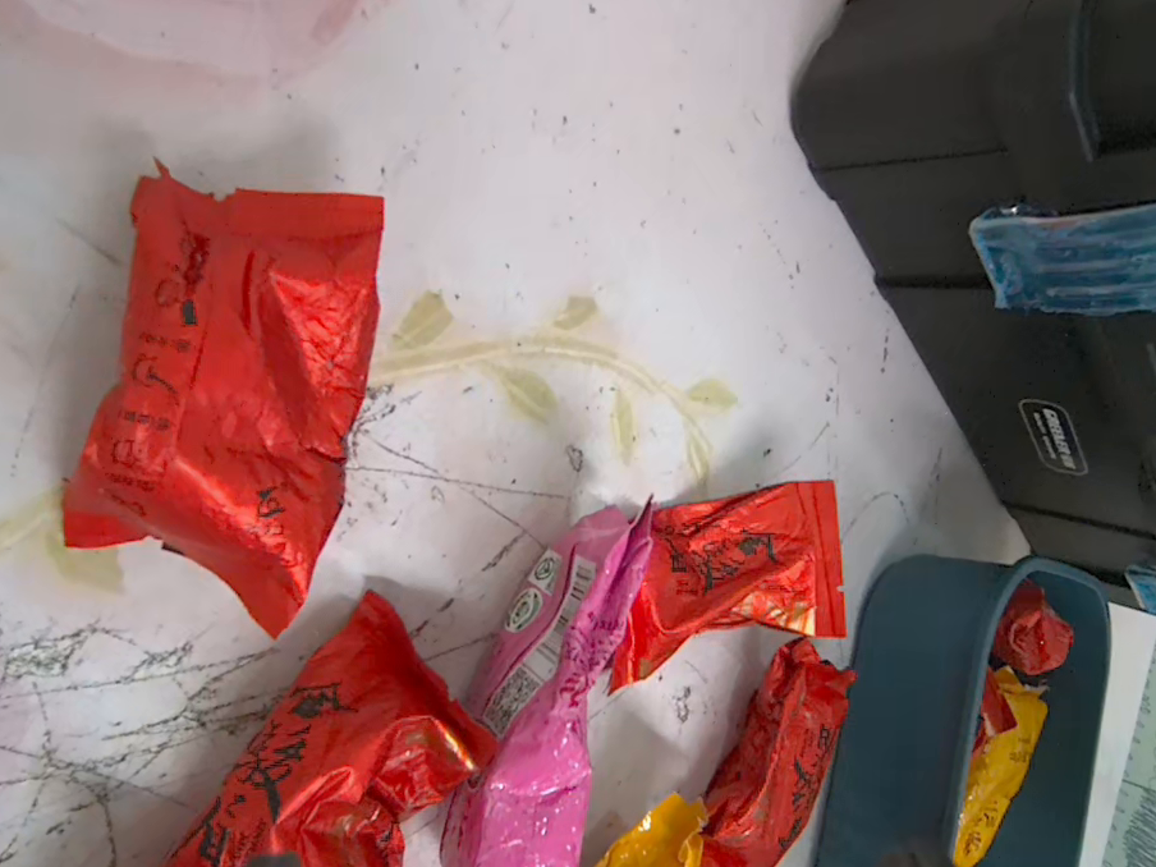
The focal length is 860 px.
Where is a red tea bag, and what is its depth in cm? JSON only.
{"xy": [767, 780], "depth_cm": 31.9}
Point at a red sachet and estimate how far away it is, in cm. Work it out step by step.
Pixel: (214, 455)
Endpoints: (190, 557), (273, 193)
Size in the image = sqrt((273 - 190)**2 + (557 - 193)**2) = 373 px
Real size ~ 7.9 cm
Distance from the camera = focal length * real size / size in the image = 860 * 7.9 / 373 = 18.2 cm
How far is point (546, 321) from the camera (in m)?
0.28
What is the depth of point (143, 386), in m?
0.17
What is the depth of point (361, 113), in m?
0.23
